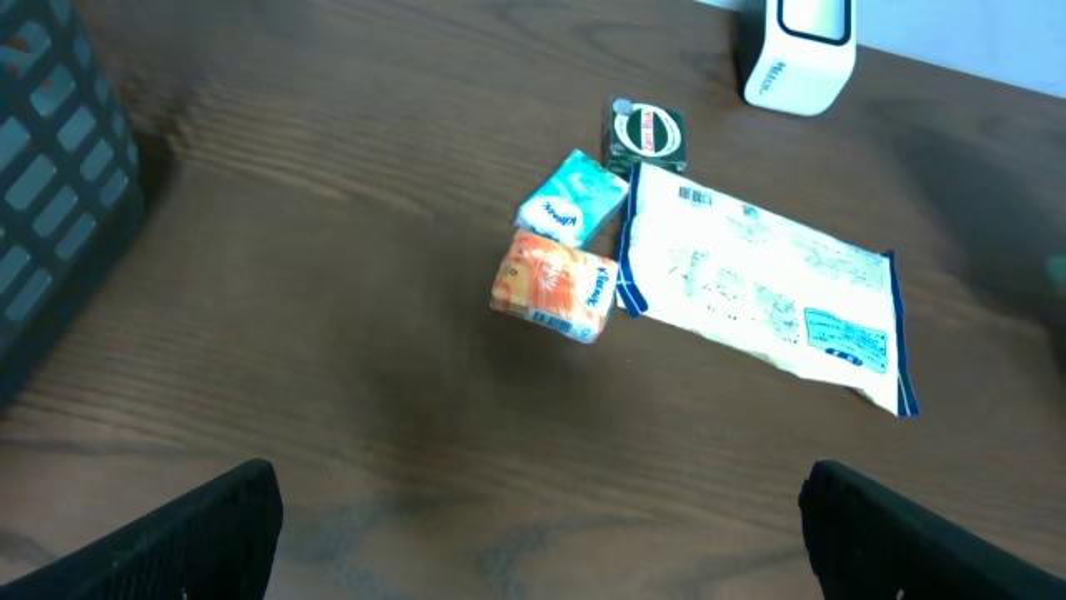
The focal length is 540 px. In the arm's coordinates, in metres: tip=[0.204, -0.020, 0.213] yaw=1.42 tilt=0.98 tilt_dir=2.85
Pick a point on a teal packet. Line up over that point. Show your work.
Teal packet: at (568, 209)
Spot straight below the gripper: (448, 563)
Error right in the picture ≈ 0.060 m
Error up in the picture ≈ 0.218 m
Picture right, in the arm's axes = (cos(yaw), sin(yaw)) = (cos(1.42), sin(1.42)) = (0.150, 0.989)
Picture up, in the arm's axes = (-sin(yaw), cos(yaw)) = (-0.989, 0.150)
Move = error right × picture right + error up × picture up = 0.060 × (0.150, 0.989) + 0.218 × (-0.989, 0.150) = (-0.207, 0.092) m
New position = tip + move = (0.204, -0.020) + (-0.207, 0.092) = (-0.003, 0.072) m
Length of the move = √((-0.207)² + 0.092²) = 0.227 m
Already lined up (within 0.02 m)? 0.227 ≥ 0.02, so no
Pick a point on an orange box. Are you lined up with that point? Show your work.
Orange box: at (553, 285)
Spot straight below the gripper: (448, 563)
Error right in the picture ≈ 0.051 m
Error up in the picture ≈ 0.159 m
Picture right, in the arm's axes = (cos(yaw), sin(yaw)) = (cos(1.42), sin(1.42)) = (0.150, 0.989)
Picture up, in the arm's axes = (-sin(yaw), cos(yaw)) = (-0.989, 0.150)
Move = error right × picture right + error up × picture up = 0.051 × (0.150, 0.989) + 0.159 × (-0.989, 0.150) = (-0.150, 0.074) m
New position = tip + move = (0.204, -0.020) + (-0.150, 0.074) = (0.054, 0.054) m
Length of the move = √((-0.150)² + 0.074²) = 0.167 m
Lined up (within 0.02 m)? 0.167 ≥ 0.02, so no
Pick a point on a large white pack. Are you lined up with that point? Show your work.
Large white pack: at (735, 274)
Spot straight below the gripper: (448, 563)
Error right in the picture ≈ 0.172 m
Error up in the picture ≈ 0.176 m
Picture right, in the arm's axes = (cos(yaw), sin(yaw)) = (cos(1.42), sin(1.42)) = (0.150, 0.989)
Picture up, in the arm's axes = (-sin(yaw), cos(yaw)) = (-0.989, 0.150)
Move = error right × picture right + error up × picture up = 0.172 × (0.150, 0.989) + 0.176 × (-0.989, 0.150) = (-0.148, 0.197) m
New position = tip + move = (0.204, -0.020) + (-0.148, 0.197) = (0.056, 0.177) m
Length of the move = √((-0.148)² + 0.197²) = 0.246 m
Lined up (within 0.02 m)? 0.246 ≥ 0.02, so no
